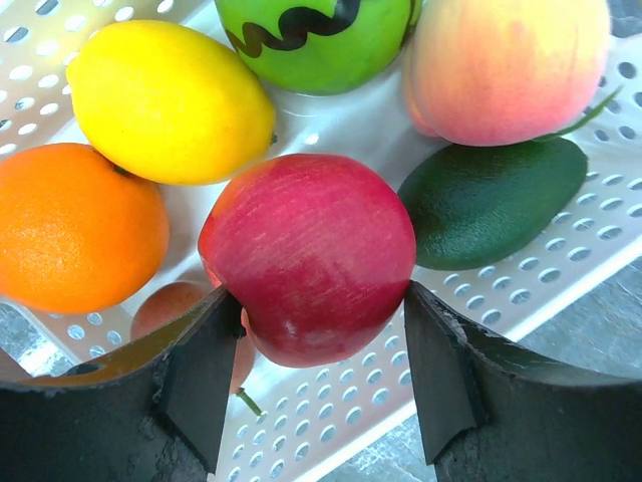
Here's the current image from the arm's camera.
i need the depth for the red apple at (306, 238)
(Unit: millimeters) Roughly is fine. 118
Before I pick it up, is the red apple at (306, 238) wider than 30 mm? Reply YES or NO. YES.
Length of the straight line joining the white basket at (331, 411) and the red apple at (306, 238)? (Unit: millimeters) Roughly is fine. 109
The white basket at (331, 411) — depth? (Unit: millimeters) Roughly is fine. 188
